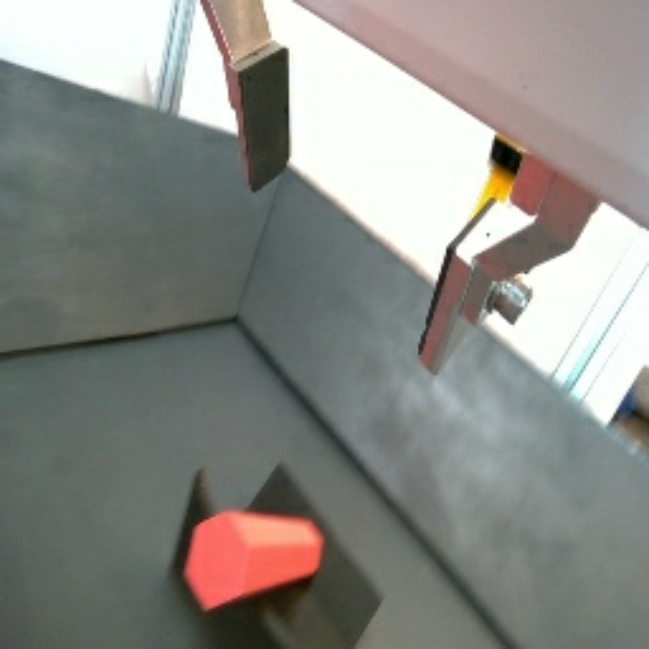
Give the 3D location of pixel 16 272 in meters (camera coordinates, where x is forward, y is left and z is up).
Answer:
(0.358, 0.274, 0.037)

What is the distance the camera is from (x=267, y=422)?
44.6cm

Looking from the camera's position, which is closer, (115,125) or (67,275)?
(67,275)

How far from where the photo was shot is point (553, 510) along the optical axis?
401mm

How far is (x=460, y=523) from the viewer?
410mm

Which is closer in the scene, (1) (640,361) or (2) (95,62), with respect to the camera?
(1) (640,361)

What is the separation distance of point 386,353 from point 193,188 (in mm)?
295

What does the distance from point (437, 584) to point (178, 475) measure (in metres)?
0.259

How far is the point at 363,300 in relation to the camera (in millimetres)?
530

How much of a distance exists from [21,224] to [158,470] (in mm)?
215

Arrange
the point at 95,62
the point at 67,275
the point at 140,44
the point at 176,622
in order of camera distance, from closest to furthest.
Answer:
the point at 176,622
the point at 67,275
the point at 95,62
the point at 140,44

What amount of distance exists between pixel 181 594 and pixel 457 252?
10.73 inches

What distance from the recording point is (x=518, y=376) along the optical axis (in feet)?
1.510

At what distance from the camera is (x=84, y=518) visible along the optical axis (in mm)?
287

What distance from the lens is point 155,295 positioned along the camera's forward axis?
1.515 feet

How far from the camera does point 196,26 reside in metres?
0.930

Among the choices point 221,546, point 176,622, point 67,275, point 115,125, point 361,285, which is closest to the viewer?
point 221,546

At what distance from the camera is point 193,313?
0.500 meters

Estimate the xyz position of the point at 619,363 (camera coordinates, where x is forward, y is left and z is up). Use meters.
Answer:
(0.473, -0.365, -0.033)

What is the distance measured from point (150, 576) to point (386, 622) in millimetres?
193

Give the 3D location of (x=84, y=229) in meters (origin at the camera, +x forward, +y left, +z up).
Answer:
(0.408, 0.240, 0.076)

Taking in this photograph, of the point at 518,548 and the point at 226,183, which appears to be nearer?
the point at 518,548

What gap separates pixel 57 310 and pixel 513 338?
55.7 cm
